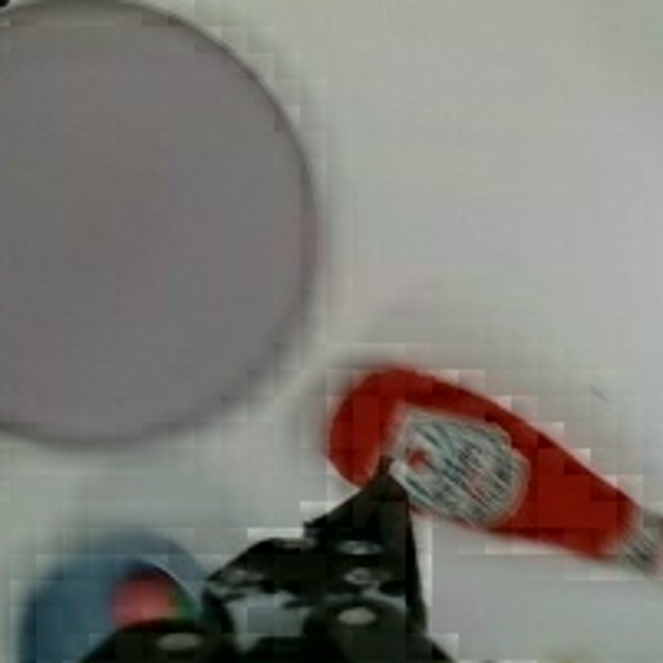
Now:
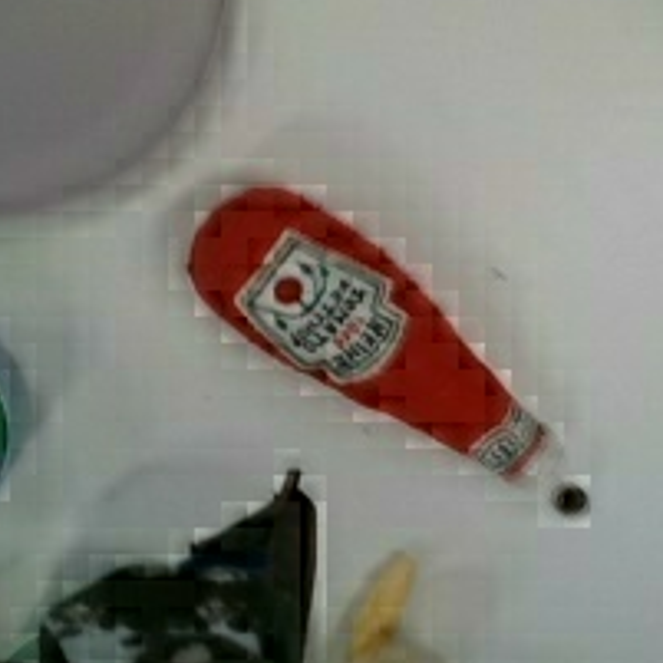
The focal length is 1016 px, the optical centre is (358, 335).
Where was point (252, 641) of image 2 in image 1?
on the gripper
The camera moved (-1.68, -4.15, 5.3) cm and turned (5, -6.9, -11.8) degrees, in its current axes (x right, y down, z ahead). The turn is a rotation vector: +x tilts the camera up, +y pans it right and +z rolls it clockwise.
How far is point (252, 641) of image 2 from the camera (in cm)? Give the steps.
In image 1: it moves with the camera, so can't triangulate
Depth by eye ≈ 10.8 cm
